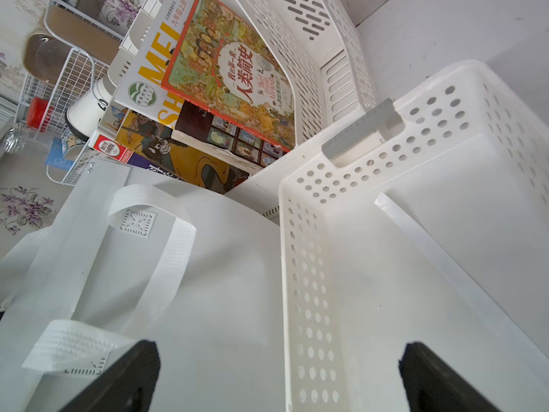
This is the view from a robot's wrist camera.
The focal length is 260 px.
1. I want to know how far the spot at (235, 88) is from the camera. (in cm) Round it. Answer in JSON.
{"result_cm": 35}
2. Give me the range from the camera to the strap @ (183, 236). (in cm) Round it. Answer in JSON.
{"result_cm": 26}
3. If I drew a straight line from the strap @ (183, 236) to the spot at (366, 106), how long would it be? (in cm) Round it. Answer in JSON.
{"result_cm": 23}
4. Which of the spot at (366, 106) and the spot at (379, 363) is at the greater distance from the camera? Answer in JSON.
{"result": "spot at (366, 106)"}
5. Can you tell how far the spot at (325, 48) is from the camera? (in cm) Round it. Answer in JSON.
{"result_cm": 47}
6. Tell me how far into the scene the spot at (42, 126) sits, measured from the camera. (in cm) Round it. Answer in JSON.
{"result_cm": 59}
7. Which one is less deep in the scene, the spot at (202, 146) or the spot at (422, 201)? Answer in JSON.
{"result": "spot at (422, 201)"}
